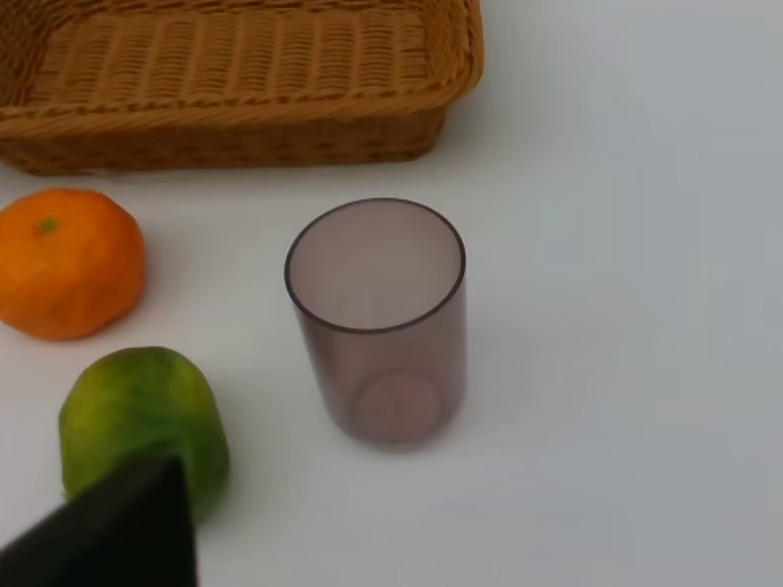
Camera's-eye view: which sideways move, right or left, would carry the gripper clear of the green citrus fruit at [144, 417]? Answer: right
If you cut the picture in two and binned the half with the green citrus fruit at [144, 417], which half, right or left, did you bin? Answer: left
